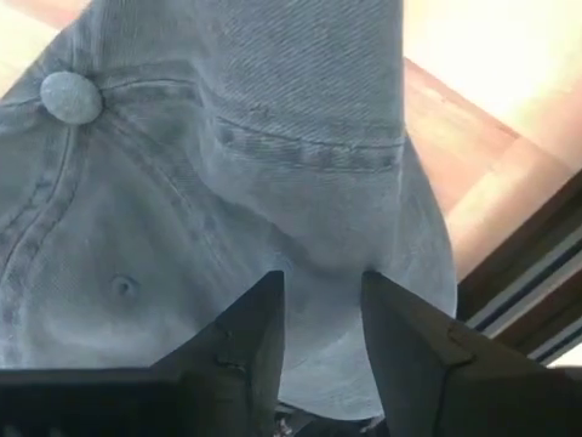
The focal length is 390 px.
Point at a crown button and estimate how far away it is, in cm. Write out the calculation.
Position in the image: (69, 98)
Endpoints: (58, 119), (82, 77)
Span in pixels = √((82 - 58)² + (119 - 77)²) = 48 px
Physical span ≈ 1.4 cm
Depth = focal length × physical span / span in pixels = 390 × 1.4 / 48 = 11.4 cm
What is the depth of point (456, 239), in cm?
19.6
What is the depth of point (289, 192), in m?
0.108
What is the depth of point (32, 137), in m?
0.115
